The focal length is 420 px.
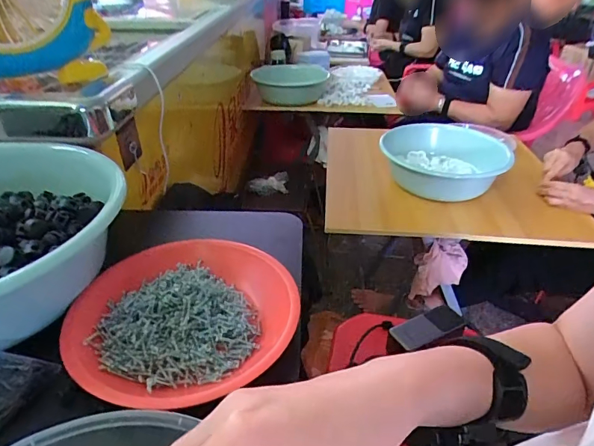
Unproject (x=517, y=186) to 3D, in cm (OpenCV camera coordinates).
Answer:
(73.6, -12.1, 140.4)

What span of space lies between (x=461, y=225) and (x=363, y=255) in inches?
14.34

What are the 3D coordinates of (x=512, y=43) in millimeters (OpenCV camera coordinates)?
(763, -632, 1484)

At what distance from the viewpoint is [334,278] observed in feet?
5.366

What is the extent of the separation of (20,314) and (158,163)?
0.443 meters

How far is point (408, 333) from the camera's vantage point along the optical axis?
70.1cm

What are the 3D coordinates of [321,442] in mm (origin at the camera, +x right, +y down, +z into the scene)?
(11, 99, 190)

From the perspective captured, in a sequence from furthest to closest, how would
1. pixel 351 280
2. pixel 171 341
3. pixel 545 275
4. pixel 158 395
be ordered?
pixel 351 280 > pixel 545 275 > pixel 171 341 > pixel 158 395

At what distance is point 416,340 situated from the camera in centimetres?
69.5

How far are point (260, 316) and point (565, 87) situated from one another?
187.1 cm

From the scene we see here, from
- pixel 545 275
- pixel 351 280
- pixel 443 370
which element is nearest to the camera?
pixel 443 370

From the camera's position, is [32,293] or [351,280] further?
[351,280]

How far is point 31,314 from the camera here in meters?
0.359

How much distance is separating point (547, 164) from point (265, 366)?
1097 millimetres

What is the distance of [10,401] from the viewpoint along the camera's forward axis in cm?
30.5

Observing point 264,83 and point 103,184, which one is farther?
point 264,83

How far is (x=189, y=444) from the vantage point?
19.9 centimetres

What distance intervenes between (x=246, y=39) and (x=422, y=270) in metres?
1.455

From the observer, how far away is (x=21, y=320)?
35.0 cm

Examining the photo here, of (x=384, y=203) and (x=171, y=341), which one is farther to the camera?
(x=384, y=203)

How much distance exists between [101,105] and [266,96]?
1.278 meters

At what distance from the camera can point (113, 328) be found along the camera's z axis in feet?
1.175

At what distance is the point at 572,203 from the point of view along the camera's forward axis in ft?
3.297
